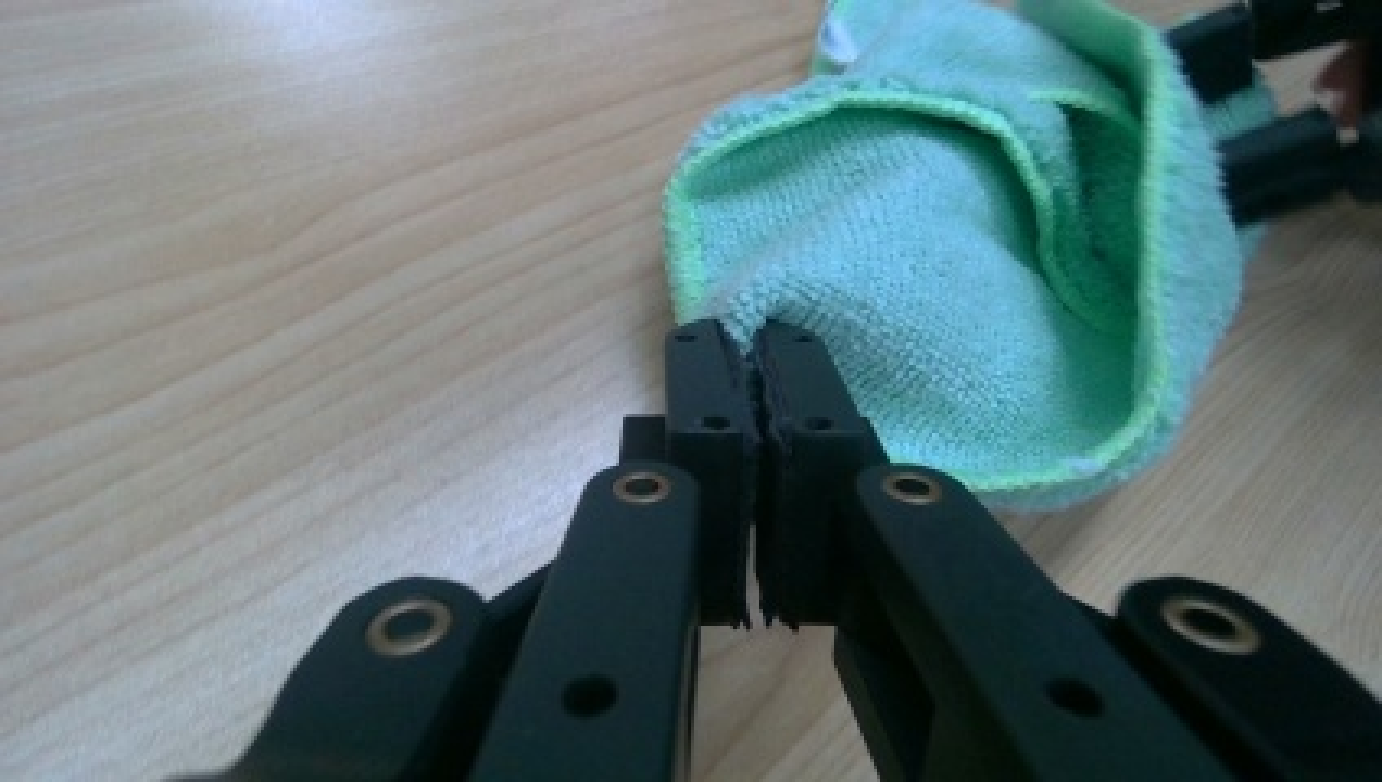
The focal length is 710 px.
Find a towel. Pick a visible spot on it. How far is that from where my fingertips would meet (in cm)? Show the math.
Where the fingertips would meet: at (754, 403), depth ≈ 11.2 cm
Towel: at (953, 206), depth ≈ 14.1 cm
Forward = object depth - fingertip depth = 14.1 - 11.2 = 2.9 cm
Right of the fingertips ≈ 4.2 cm
Down from the fingertips ≈ -3.9 cm
Straight-line distance = sqrt(forward^2 + right^2 + down^2) = sqrt(2.9^2 + 4.2^2 + (-3.9)^2) = 6.4 cm
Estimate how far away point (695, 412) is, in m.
0.09
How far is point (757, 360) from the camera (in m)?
0.11
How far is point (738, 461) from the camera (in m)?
0.08
